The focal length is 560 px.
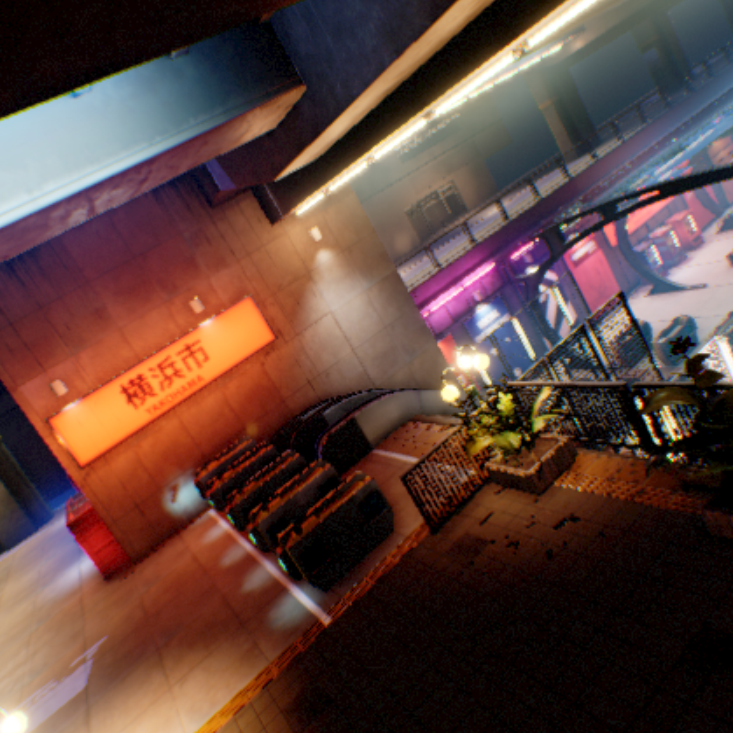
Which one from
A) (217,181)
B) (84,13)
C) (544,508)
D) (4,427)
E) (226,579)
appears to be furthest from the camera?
(4,427)

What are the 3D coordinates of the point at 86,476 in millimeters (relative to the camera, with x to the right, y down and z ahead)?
(-7731, 3023, 14867)

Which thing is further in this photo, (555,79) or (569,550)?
(555,79)

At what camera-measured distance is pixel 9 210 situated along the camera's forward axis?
25.1 feet

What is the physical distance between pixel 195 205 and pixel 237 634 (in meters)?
12.0

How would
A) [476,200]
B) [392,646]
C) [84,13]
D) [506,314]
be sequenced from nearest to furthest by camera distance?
[84,13]
[392,646]
[506,314]
[476,200]

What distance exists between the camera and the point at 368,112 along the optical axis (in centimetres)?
1116

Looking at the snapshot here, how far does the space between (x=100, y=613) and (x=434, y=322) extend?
57.4 ft

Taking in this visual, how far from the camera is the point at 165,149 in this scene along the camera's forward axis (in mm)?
8731

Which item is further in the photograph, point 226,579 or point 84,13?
point 226,579

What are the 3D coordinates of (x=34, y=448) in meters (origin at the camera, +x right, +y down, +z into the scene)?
(-22.05, 5.42, 35.37)

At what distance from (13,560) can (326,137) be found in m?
22.6

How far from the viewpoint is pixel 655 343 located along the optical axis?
75.5 ft

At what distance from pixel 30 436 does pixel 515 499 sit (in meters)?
35.8

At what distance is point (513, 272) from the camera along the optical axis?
26558 millimetres

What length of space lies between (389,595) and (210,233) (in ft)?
39.6

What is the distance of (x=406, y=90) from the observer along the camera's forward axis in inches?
402

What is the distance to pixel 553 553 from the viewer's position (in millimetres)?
7935

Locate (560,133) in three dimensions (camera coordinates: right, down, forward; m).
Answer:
(14.72, -17.93, 43.98)

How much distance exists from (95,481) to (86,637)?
3966 mm

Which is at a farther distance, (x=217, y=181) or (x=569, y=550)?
(x=217, y=181)

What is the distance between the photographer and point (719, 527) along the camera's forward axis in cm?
670

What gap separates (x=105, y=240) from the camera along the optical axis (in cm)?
1519
